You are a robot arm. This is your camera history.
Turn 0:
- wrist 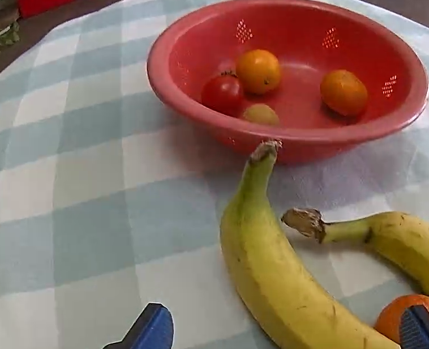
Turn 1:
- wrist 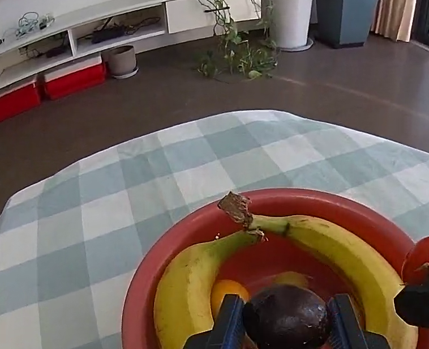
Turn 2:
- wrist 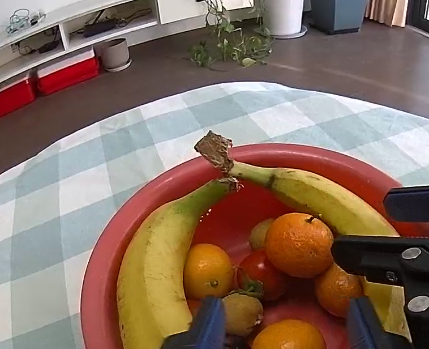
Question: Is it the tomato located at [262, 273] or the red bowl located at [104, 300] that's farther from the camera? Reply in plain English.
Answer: The tomato is further away.

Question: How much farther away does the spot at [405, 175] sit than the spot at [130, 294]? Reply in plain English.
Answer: By about 0.132 m.

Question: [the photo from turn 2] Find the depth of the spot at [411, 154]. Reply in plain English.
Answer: About 0.300 m.

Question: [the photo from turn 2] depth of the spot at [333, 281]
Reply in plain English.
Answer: The spot at [333, 281] sits about 0.178 m away.

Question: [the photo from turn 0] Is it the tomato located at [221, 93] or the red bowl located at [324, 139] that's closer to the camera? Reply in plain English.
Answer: The nearer one is the red bowl.

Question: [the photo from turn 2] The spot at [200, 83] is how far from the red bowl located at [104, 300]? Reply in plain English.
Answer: That's roughly 1.468 m.

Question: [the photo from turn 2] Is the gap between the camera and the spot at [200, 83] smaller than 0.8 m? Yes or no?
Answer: No

